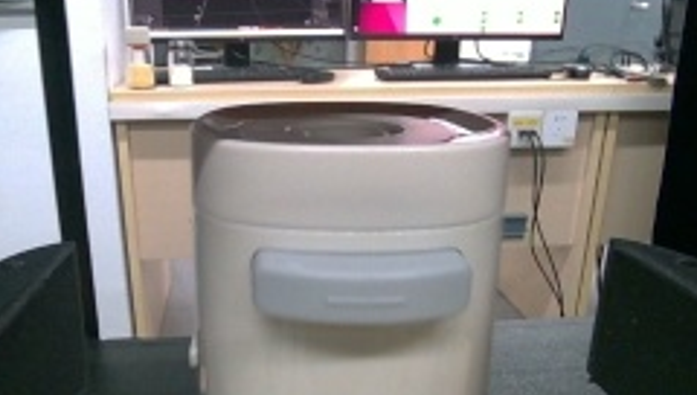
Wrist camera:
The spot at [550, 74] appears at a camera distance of 5.8 ft.
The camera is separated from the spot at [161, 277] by 5.2 ft.
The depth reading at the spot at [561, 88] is 5.5 ft.
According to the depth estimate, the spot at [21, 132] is 4.5 ft from the camera.
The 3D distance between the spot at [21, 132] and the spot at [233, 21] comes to 2.2 ft.
